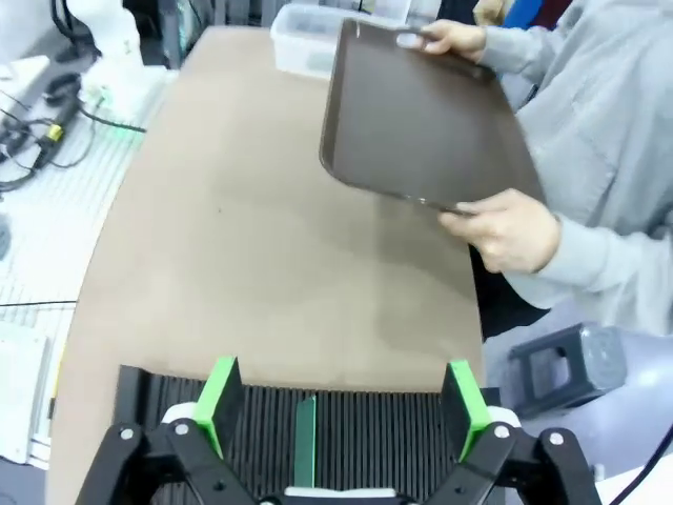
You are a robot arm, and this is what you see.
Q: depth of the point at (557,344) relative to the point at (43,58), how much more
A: about 372 mm
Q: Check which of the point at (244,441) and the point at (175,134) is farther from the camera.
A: the point at (175,134)
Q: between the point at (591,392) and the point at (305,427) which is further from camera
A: the point at (591,392)
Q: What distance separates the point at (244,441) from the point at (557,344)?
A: about 1271 mm
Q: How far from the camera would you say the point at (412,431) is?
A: about 429 mm
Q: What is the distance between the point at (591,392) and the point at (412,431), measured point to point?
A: about 1044 mm
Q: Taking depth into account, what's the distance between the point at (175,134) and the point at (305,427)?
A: about 554 mm
